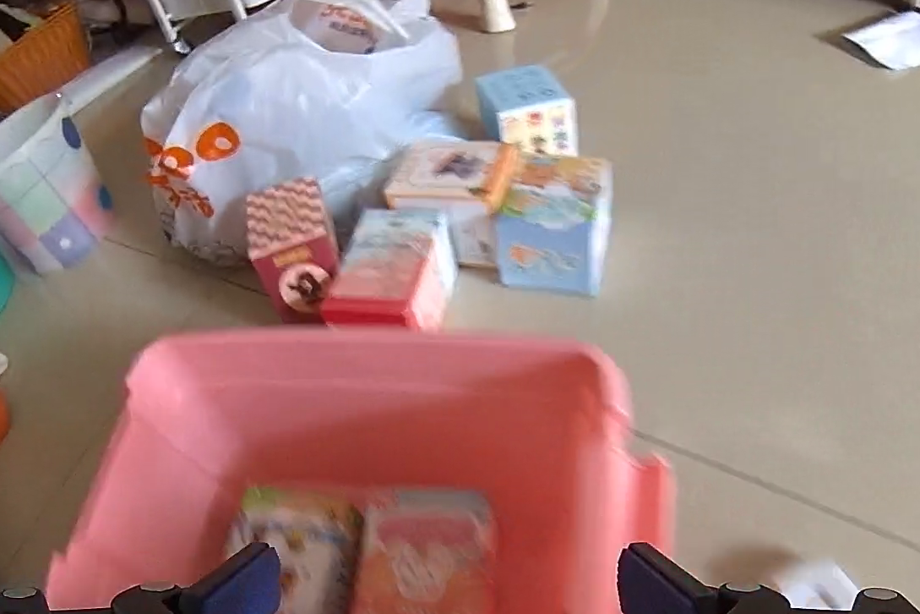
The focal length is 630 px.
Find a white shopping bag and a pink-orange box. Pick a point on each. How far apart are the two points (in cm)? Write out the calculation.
White shopping bag: at (305, 101), depth ≈ 46.7 cm
Pink-orange box: at (423, 587), depth ≈ 34.1 cm
Difference in the image plane ≈ 36.3 cm
Depth difference = 46.7 − 34.1 = 12.6 cm
Straight-line distance = √(difference in the image plane² + depth difference²) = √(36.3² + 12.6²) = 38.4 cm
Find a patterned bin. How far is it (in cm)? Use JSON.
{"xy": [39, 185], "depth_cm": 59.4}
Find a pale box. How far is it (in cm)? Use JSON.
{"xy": [305, 574], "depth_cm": 35.6}
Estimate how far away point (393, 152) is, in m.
0.549
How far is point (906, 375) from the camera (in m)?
0.420
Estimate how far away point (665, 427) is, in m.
0.442
